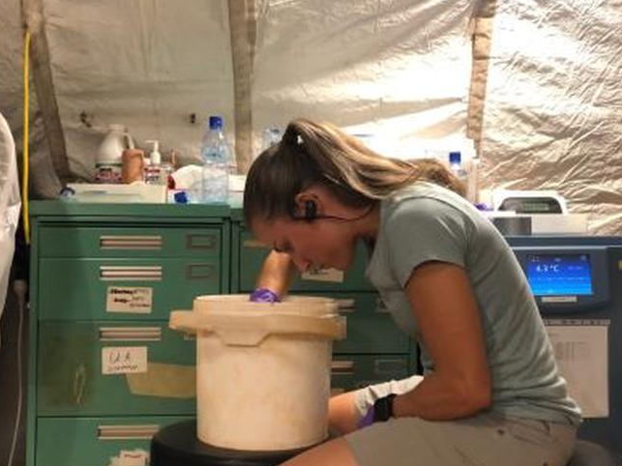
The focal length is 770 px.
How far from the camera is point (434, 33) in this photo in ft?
8.45

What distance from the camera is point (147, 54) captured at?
97.9 inches

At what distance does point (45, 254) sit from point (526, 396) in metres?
1.29

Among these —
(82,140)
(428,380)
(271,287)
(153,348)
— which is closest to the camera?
(428,380)

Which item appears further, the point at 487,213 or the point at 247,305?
the point at 487,213

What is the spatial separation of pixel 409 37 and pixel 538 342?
151 cm

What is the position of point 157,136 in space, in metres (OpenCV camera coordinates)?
(-0.51, -0.32, 2.55)

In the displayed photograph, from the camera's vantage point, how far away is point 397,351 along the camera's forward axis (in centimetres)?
211

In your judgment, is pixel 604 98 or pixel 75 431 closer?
pixel 75 431

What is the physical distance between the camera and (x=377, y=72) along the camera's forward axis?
2.60 meters

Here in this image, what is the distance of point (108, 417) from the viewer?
6.62ft

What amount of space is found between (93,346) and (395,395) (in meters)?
0.96

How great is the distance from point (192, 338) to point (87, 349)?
0.90 feet

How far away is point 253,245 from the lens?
2.07 meters

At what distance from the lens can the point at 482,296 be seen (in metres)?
1.32

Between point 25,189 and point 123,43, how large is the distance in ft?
2.29

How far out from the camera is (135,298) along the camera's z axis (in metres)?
2.03

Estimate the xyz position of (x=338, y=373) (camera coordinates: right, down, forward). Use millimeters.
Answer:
(73, 381, 2088)

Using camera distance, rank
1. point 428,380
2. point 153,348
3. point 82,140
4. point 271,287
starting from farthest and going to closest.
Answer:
1. point 82,140
2. point 153,348
3. point 271,287
4. point 428,380

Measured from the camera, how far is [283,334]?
1427 mm

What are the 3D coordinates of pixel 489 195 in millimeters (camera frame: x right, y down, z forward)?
(593, -123, 2536)

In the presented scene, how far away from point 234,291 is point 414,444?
0.90m

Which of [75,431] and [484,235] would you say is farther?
[75,431]
